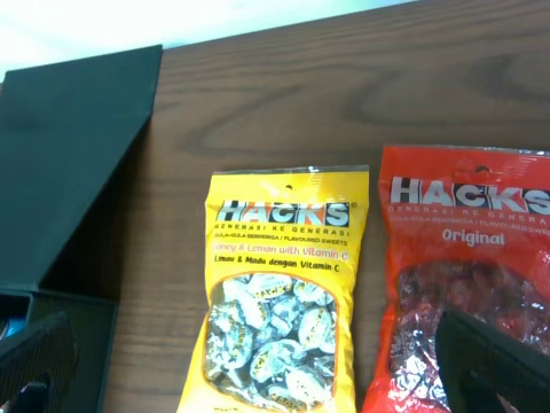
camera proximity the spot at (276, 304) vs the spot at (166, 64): spot at (276, 304)
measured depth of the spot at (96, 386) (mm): 258
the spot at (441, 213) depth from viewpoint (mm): 222
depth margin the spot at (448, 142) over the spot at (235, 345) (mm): 35
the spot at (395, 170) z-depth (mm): 240
